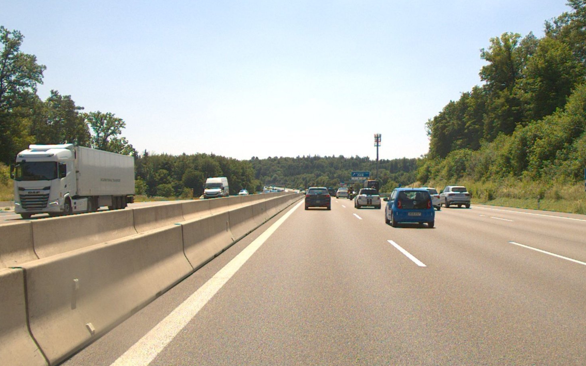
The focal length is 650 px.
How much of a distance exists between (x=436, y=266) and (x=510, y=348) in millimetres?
6307

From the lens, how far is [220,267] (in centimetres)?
1224

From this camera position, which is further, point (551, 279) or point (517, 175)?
point (517, 175)

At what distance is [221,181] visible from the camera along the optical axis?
74.3 meters

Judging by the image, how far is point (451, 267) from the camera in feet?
40.4

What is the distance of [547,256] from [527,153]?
180 feet

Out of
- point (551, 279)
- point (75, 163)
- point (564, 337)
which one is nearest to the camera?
point (564, 337)

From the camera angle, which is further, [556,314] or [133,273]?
[133,273]

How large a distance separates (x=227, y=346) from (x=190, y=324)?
3.72 ft

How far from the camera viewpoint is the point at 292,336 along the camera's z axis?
674cm

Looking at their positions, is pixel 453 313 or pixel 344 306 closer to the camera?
pixel 453 313

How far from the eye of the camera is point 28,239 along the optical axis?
10976mm

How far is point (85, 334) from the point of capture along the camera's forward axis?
617 cm

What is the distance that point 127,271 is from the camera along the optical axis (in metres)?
8.02

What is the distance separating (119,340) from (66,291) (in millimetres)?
754

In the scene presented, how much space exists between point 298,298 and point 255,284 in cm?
138

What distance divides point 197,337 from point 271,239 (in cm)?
1187

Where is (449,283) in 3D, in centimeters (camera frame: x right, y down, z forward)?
(250, 153, 1021)

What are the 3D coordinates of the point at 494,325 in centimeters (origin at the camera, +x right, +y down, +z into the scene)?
(226, 153, 715)

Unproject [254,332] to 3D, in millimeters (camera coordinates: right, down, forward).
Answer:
(-401, 1489, 6827)

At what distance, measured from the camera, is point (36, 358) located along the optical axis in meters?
5.12

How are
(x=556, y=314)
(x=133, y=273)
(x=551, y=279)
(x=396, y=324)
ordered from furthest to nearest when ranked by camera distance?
(x=551, y=279)
(x=133, y=273)
(x=556, y=314)
(x=396, y=324)

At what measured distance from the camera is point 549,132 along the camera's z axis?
60.6 metres
